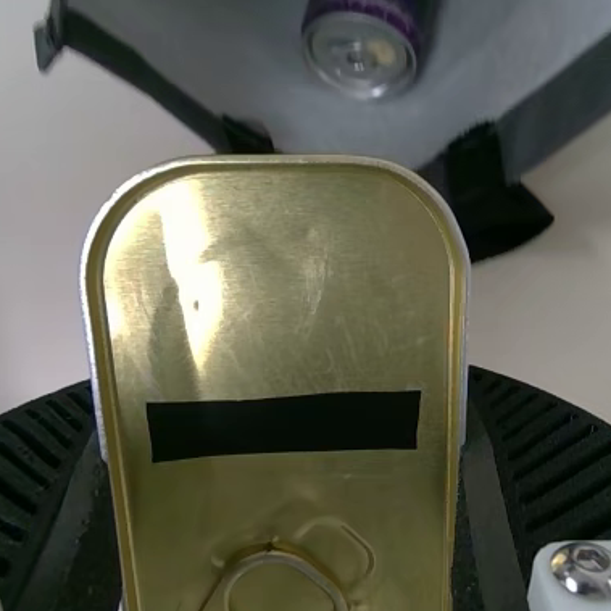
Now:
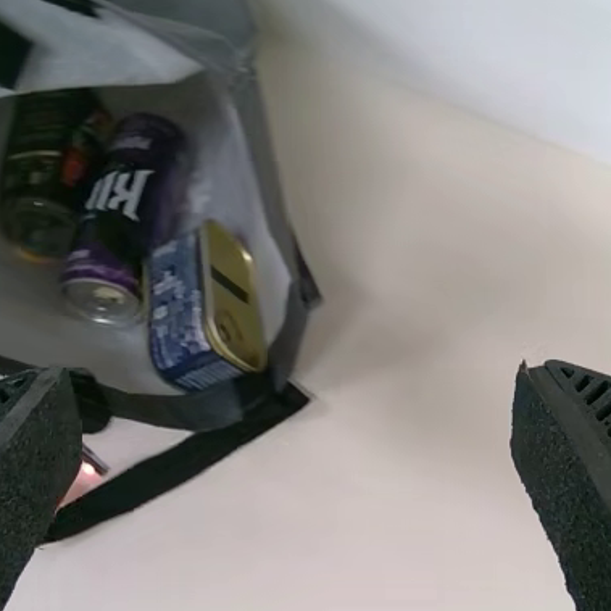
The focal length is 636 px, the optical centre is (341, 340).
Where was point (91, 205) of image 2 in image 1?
out of view
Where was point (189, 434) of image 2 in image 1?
hidden
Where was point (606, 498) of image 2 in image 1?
on the gripper
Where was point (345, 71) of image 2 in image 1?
out of view
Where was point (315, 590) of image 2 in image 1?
hidden
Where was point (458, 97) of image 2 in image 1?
out of view
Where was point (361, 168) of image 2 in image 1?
out of view
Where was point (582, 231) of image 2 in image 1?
out of view
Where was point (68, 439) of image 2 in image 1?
on the gripper
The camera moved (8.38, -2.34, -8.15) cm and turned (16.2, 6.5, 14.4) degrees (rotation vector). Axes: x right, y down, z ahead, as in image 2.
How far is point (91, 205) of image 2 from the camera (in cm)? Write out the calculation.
Same point in image 1: out of view, so can't triangulate
Depth: about 41.4 cm
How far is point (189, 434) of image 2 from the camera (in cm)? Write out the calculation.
Same point in image 1: hidden, so can't triangulate
Depth: about 38.4 cm
